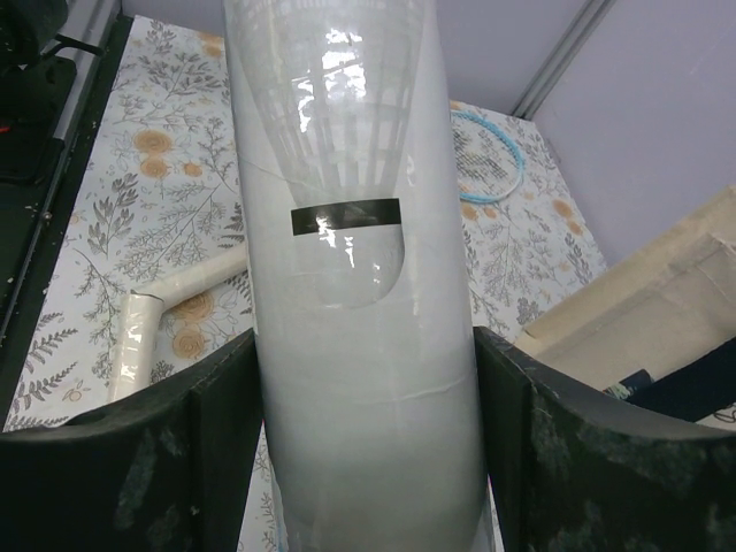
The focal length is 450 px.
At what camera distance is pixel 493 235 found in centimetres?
63.0

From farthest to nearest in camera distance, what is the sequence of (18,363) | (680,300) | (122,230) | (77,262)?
(122,230) > (77,262) > (18,363) > (680,300)

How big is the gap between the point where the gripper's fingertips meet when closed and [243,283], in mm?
321

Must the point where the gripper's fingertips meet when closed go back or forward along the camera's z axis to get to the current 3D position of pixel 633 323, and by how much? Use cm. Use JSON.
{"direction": "forward", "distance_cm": 19.1}

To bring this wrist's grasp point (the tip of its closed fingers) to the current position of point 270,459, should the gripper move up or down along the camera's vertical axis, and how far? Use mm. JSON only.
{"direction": "down", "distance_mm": 28}

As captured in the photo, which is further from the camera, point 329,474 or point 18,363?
point 18,363

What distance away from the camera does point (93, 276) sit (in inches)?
15.49

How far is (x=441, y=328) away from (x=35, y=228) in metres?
0.436

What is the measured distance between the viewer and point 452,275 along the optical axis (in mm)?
113

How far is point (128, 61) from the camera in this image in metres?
0.565

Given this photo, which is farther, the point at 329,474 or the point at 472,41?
the point at 472,41

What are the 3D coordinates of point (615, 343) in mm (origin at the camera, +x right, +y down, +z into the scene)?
(192, 49, 354)

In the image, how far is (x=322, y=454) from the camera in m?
0.105

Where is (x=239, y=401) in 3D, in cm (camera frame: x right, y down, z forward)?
(-3.5, 3.2, 11.8)

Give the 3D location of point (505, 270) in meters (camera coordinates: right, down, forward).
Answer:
(0.176, -0.013, 0.596)

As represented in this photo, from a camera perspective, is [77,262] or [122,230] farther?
[122,230]

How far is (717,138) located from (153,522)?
28.06 inches

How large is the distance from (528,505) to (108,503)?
0.262 ft

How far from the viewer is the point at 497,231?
637 mm

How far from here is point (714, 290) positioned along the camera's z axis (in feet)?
0.972

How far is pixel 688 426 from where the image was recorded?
0.069 m

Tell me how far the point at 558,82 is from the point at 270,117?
885mm

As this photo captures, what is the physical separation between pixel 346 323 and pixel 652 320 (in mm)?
312

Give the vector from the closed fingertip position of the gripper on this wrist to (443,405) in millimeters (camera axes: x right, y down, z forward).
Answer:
(19, 10, -42)

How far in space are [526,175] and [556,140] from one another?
0.468 feet

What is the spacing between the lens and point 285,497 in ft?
0.368

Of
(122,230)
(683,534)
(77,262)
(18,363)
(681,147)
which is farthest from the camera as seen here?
(681,147)
